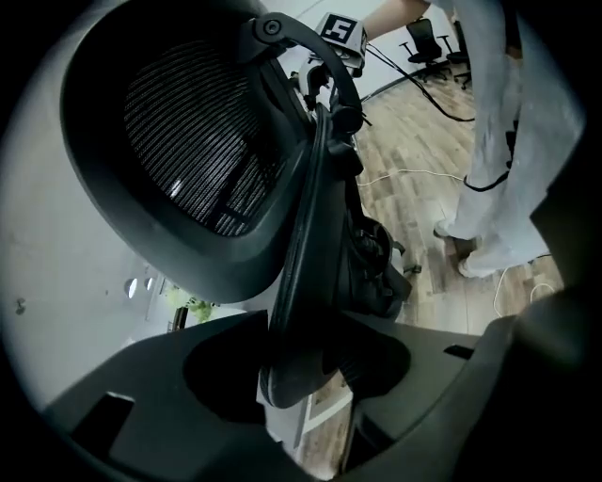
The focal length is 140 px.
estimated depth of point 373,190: 123 centimetres
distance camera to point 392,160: 118 centimetres
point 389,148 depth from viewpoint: 125 centimetres
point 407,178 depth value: 101 centimetres
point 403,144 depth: 114 centimetres
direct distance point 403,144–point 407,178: 52 centimetres
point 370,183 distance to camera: 129 centimetres
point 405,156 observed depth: 108 centimetres
